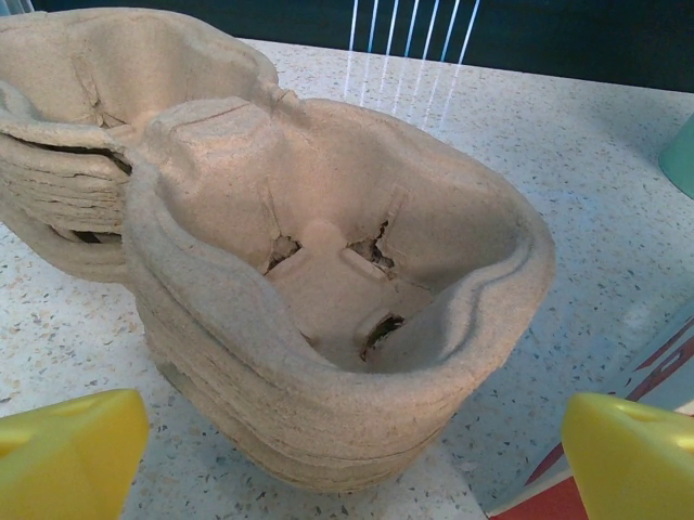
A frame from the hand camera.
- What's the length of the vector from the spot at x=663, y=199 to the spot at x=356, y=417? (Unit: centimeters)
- 32.4 centimeters
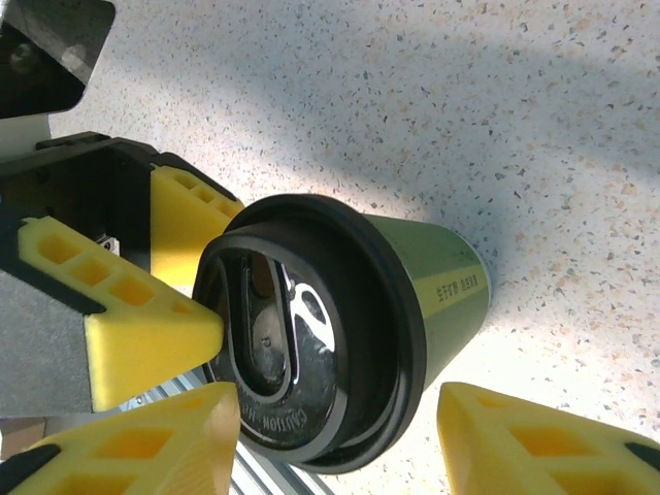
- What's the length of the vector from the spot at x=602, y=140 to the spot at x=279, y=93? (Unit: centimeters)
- 19.4 centimeters
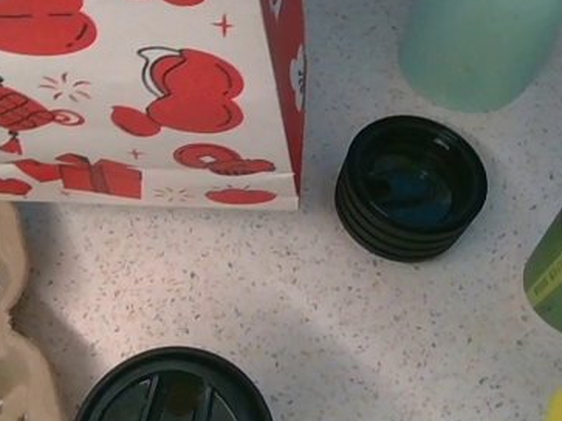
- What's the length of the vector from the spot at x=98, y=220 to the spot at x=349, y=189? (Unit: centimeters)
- 17.9 centimeters
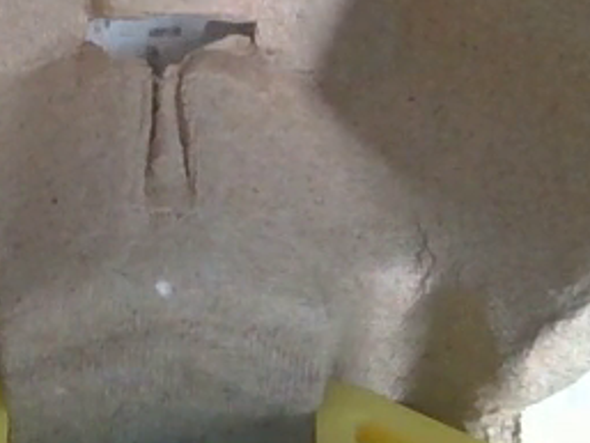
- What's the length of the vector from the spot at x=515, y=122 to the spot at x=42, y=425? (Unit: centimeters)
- 5.3 centimeters
